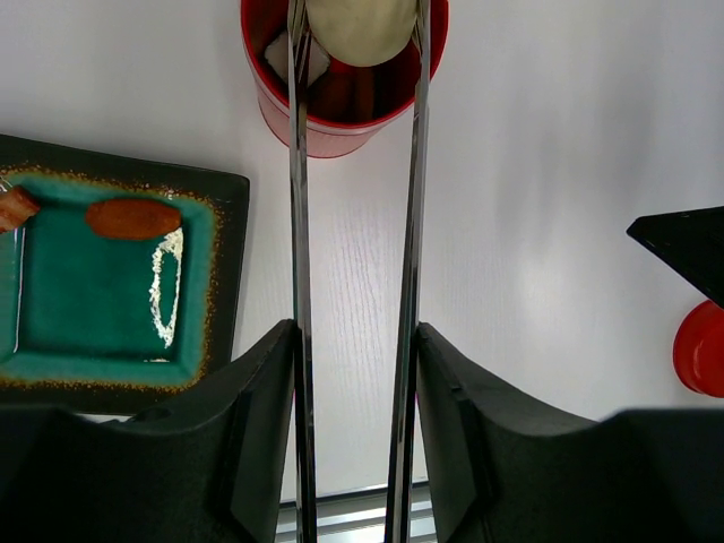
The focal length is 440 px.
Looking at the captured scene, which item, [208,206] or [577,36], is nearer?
[208,206]

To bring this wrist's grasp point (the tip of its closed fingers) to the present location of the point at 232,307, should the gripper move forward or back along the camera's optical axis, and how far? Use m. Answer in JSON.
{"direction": "forward", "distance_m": 0.207}

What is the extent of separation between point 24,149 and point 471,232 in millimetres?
358

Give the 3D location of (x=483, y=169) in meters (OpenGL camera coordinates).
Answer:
(0.109, 0.097, -0.399)

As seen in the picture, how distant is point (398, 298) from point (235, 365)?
0.31m

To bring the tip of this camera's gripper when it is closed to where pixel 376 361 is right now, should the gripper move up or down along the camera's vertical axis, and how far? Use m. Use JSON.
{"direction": "down", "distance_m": 0.060}

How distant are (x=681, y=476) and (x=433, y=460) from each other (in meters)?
0.09

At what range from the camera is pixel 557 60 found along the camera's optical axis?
1.301 ft

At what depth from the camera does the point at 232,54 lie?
0.35m

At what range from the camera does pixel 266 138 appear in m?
0.36

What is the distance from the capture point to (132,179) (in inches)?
13.04

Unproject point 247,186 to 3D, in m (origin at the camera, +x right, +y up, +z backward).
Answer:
(-0.091, 0.070, -0.343)

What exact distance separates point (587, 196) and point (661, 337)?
0.18 metres

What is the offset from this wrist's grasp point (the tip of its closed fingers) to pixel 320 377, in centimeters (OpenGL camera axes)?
(-3.7, -7.3, -25.3)

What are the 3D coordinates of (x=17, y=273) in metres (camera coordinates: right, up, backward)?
(-0.264, 0.002, -0.333)

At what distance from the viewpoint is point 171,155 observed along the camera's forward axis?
0.35 metres

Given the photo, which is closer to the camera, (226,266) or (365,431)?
(226,266)

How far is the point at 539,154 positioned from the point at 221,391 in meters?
0.40

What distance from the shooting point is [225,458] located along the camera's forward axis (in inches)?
2.74

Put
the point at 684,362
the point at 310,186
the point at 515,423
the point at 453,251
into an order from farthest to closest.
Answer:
the point at 684,362 > the point at 453,251 > the point at 310,186 > the point at 515,423

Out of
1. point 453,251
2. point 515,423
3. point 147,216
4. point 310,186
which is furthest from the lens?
point 453,251

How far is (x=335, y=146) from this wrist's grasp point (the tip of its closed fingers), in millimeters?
196

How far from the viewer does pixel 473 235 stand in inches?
16.03

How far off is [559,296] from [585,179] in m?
0.12

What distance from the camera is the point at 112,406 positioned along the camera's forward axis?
0.35 m

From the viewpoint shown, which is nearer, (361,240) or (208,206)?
(208,206)

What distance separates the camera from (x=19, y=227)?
328 millimetres
